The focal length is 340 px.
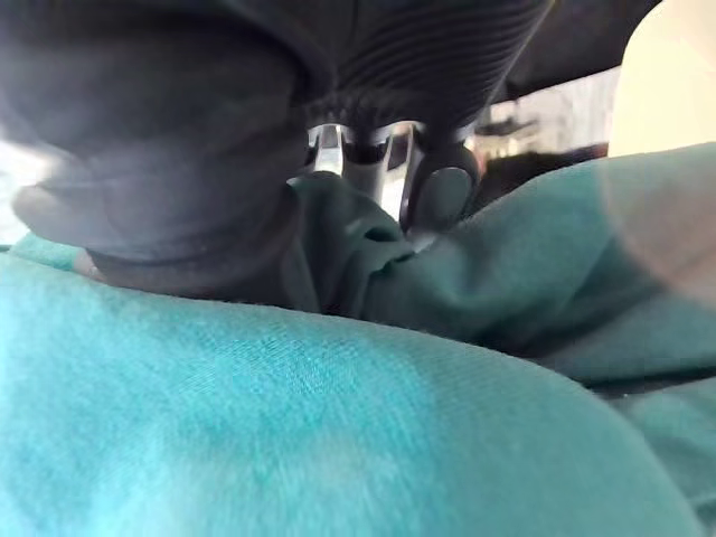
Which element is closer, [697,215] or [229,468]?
[229,468]

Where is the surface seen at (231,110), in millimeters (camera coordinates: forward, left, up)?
(40, 14, 20)

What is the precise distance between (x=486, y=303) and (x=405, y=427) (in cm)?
3.6

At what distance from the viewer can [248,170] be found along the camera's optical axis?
0.047m

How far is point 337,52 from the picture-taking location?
47mm

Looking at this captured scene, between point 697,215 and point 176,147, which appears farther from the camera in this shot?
point 697,215

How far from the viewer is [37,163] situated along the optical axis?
0.041 m

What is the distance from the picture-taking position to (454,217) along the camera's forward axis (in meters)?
0.120

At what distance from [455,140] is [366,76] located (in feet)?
0.101

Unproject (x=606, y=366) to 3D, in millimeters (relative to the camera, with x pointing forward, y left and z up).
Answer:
(68, -52, -17)

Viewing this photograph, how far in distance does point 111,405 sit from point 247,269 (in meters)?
0.028

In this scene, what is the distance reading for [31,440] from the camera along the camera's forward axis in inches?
1.74

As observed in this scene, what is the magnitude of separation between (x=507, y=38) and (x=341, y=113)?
0.028 m

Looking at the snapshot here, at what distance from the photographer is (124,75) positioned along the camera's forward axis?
0.110 ft

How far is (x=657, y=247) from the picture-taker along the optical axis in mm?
72

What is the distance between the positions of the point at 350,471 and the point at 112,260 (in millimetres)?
49

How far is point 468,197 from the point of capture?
0.382 ft

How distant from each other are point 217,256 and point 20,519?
0.182ft

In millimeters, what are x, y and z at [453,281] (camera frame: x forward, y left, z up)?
(71, -22, 0)

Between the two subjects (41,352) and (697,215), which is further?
(697,215)

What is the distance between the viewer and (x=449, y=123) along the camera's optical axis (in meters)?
0.069
